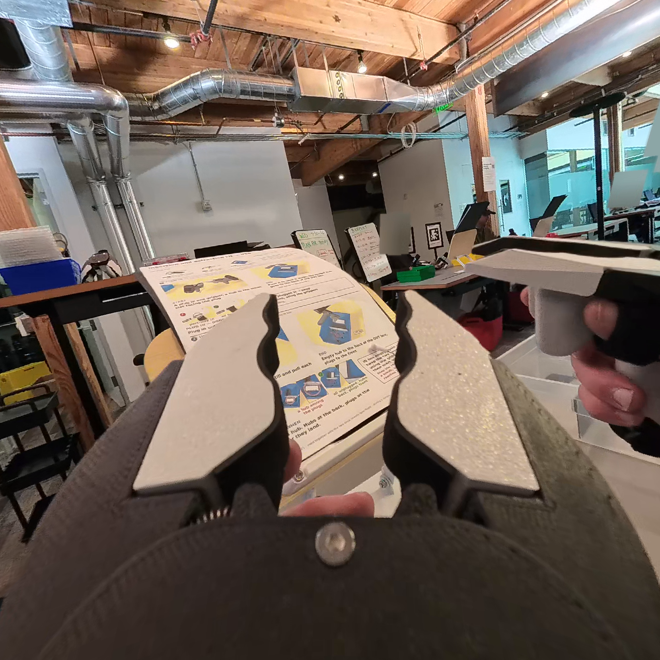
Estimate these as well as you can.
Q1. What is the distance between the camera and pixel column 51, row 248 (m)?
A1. approximately 1.200 meters

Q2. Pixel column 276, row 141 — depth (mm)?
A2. approximately 4679 millimeters

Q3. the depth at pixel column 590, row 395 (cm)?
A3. approximately 21.0 centimeters

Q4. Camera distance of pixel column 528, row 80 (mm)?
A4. approximately 3665 millimeters

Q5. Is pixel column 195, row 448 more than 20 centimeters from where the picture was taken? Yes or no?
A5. no

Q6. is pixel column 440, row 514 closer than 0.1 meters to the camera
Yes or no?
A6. yes

